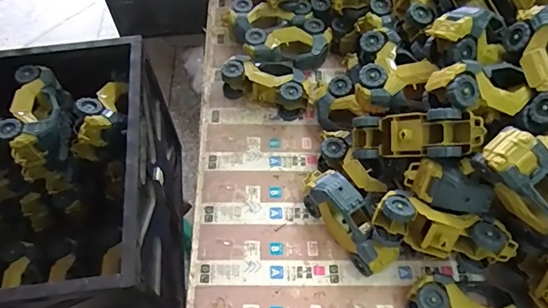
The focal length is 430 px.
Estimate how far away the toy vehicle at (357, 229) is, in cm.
61.3
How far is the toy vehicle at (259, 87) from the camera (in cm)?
75.4
